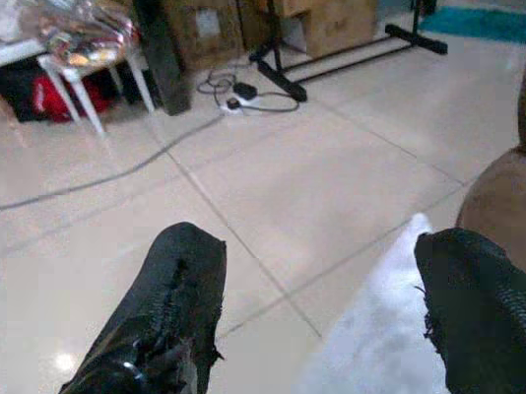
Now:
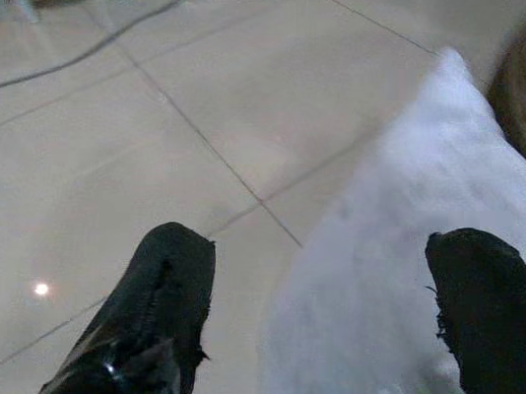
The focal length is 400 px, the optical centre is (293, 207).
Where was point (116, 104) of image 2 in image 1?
[167, 207]
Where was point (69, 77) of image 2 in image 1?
[129, 183]
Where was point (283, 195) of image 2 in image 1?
[305, 290]
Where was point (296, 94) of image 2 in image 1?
[317, 201]
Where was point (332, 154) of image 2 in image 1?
[347, 254]
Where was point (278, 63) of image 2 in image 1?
[301, 174]
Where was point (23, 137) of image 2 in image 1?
[89, 234]
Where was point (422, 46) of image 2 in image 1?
[422, 161]
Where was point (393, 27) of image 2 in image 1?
[398, 143]
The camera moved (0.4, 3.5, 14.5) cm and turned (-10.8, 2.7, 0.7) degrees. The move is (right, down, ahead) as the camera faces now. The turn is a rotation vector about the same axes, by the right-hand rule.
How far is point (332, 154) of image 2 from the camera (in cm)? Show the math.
Match in image 1: (347, 254)
Lens distortion: small
Corrected for the turn = (347, 254) rotated by (10.8, -2.7, -0.7) degrees = (328, 178)
Parallax in y = 178 - 154 = 24 px
Pixels from centre = 178 - 207 = -29 px
Depth = (focal length · move down - pixels from centre · move ahead) / parallax = (400 · 3.5 - (-29) · 14.5) / 24 = (1400 - (-420.5)) / 24 = 1820.5 / 24 = 75.9 cm
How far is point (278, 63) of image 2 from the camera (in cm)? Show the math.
Match in image 1: (301, 174)
Lens distortion: small
Corrected for the turn = (301, 174) rotated by (10.8, -2.7, -0.7) degrees = (281, 96)
Parallax in y = 96 - 63 = 33 px
Pixels from centre = 96 - 207 = -111 px
Depth = (focal length · move down - pixels from centre · move ahead) / parallax = (400 · 3.5 - (-111) · 14.5) / 33 = (1400 - (-1609.5)) / 33 = 3009.5 / 33 = 91.2 cm
